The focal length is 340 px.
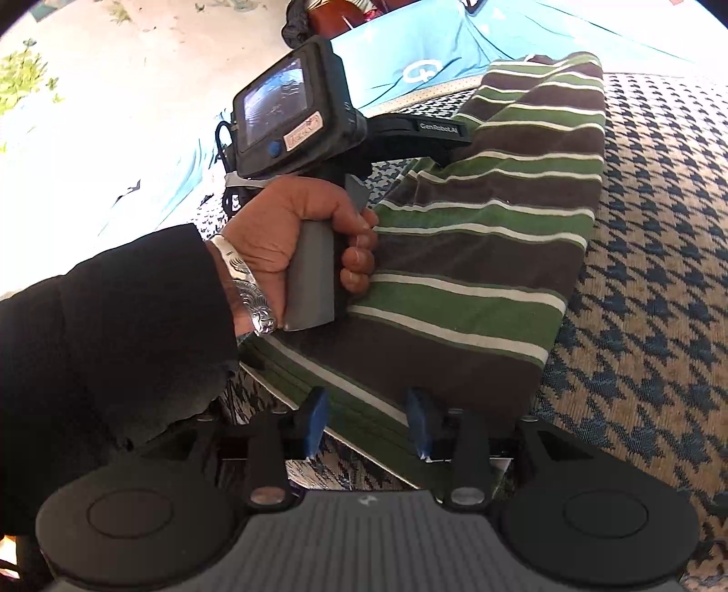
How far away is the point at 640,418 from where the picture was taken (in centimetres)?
10.0

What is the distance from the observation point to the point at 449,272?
19.5 cm

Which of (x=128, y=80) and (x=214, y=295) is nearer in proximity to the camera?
(x=214, y=295)

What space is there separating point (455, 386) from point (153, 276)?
0.154 meters

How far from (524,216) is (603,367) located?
11.2cm

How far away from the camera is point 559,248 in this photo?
0.163m

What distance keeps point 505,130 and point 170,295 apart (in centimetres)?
29.0

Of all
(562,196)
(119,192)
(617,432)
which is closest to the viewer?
(617,432)

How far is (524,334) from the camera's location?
143 mm

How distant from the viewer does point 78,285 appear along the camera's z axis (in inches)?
4.69

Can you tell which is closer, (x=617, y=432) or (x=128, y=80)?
(x=617, y=432)

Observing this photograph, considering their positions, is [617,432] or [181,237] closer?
[617,432]

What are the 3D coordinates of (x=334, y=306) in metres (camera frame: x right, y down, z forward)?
(-0.020, -0.006, 0.206)

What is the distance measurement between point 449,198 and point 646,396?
0.200 meters

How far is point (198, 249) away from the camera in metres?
0.161

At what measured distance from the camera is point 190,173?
707 mm

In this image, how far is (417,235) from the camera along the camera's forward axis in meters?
0.237

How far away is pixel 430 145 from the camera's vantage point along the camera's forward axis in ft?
0.724

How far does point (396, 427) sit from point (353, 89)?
62.0 centimetres

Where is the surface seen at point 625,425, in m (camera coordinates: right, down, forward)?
(0.105, 0.044, 0.103)

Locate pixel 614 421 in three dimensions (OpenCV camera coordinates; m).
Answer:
(0.101, 0.043, 0.107)

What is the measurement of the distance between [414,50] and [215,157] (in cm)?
57.2

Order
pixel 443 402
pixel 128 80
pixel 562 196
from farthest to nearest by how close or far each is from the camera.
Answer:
pixel 128 80
pixel 562 196
pixel 443 402
